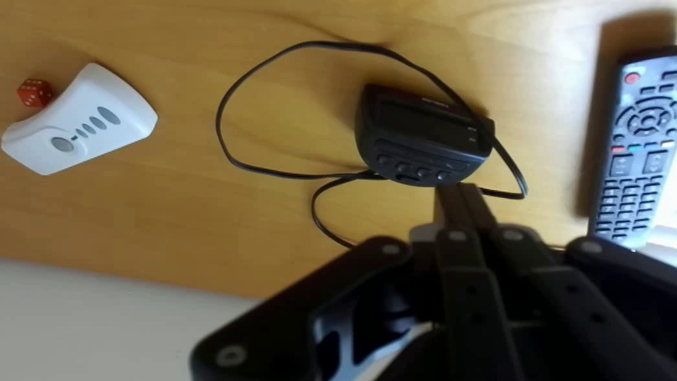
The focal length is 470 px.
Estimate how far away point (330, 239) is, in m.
0.478
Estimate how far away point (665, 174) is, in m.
0.347
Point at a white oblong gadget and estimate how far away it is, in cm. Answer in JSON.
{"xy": [81, 122], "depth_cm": 33.3}
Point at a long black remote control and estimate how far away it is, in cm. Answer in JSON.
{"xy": [646, 142], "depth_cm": 32.7}
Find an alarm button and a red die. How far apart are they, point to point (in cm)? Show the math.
Alarm button: pixel (422, 172), depth ~ 33.9 cm
Red die: pixel (34, 92), depth ~ 34.2 cm
Offset across the image ~ 28.4 cm
Depth offset = 34.2 - 33.9 = 0.3 cm
Distance = sqrt(offset across the image**2 + depth offset**2) = sqrt(28.4**2 + 0.3**2) = 28.4 cm
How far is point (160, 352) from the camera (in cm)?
53.1
